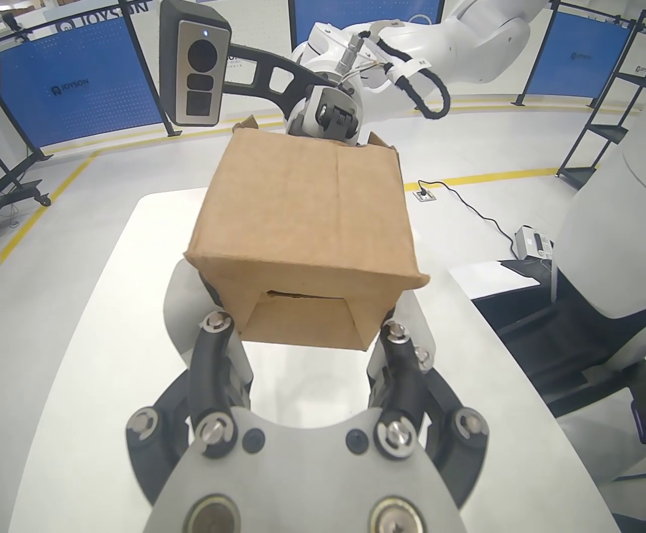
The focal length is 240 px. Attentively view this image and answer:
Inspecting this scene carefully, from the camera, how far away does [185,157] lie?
219.4cm

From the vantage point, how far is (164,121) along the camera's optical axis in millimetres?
2521

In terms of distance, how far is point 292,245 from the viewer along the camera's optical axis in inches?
3.16

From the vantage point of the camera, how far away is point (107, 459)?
9.19 inches

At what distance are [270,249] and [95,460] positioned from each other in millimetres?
336

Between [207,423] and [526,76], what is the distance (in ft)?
15.381

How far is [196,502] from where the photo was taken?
4.6 cm

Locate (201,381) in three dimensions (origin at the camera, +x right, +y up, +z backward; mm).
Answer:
(-32, -33, -71)

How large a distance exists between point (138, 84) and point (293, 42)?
158.8 centimetres

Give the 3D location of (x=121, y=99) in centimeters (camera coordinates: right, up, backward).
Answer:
(-191.0, 175.2, -229.4)

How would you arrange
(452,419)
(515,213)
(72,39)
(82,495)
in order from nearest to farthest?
(452,419), (82,495), (515,213), (72,39)

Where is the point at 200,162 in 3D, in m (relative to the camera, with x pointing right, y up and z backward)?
(-0.956, 0.961, -2.098)

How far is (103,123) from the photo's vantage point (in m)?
2.420

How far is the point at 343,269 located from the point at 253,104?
3.183 m

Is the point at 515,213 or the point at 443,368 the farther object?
the point at 515,213

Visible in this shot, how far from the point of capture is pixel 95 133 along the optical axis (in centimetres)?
246.8

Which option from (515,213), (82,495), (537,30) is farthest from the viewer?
(537,30)

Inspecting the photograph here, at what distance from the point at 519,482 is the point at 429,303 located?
0.224 m

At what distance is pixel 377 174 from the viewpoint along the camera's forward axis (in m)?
0.103

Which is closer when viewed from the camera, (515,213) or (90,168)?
(515,213)

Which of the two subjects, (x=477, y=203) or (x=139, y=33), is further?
(x=139, y=33)

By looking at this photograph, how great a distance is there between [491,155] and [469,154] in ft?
0.633

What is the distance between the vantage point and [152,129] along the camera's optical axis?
2.576 meters
